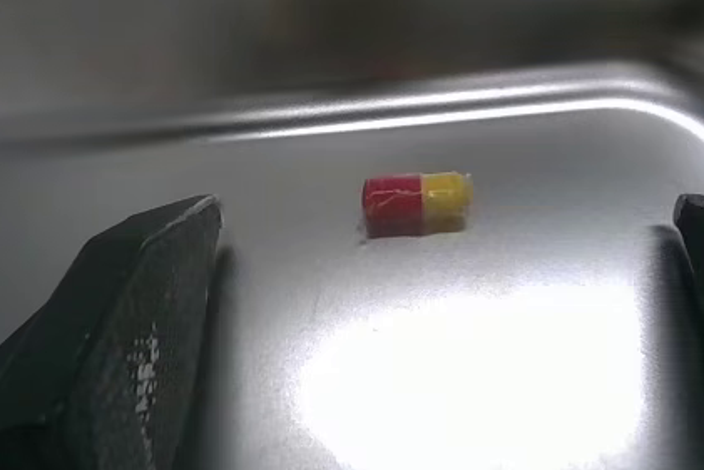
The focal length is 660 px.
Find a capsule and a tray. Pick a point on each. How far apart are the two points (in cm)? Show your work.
Capsule: pixel (402, 203), depth: about 10.5 cm
Tray: pixel (502, 385), depth: about 9.5 cm
Offset across the image: about 3.0 cm
Depth offset = 10.5 - 9.5 = 1.0 cm
Straight-line distance = sqrt(offset across the image^2 + depth offset^2) = sqrt(3.0^2 + 1.0^2) = 3.2 cm
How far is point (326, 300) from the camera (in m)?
0.103
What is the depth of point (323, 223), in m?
0.110
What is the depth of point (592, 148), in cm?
11.6
